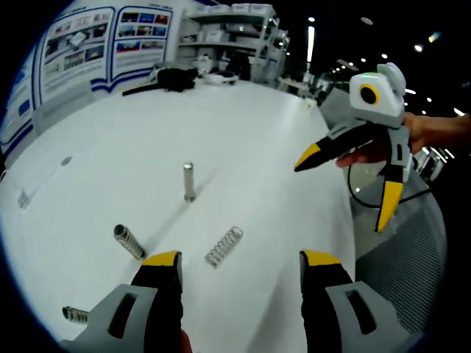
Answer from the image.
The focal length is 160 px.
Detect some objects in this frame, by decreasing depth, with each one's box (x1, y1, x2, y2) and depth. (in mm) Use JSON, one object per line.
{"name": "silver metal cylinder", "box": [183, 163, 196, 202], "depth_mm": 195}
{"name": "silver metal spring", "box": [205, 227, 244, 268], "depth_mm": 167}
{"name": "silver metal cylinder", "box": [114, 224, 146, 260], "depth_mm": 96}

